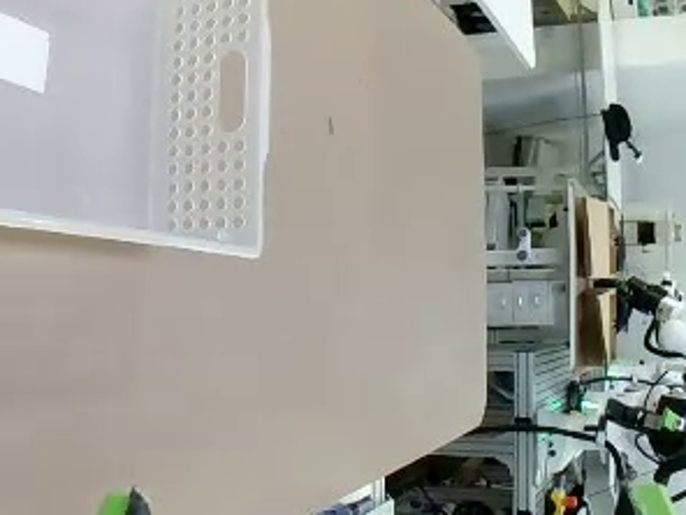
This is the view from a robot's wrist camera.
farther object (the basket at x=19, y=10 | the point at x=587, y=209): point at x=587, y=209
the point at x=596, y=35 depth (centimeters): 409.7
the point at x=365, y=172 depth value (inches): 33.3
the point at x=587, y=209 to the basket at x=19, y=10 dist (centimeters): 240.3
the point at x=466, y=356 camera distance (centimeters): 116.7
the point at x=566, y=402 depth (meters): 2.703
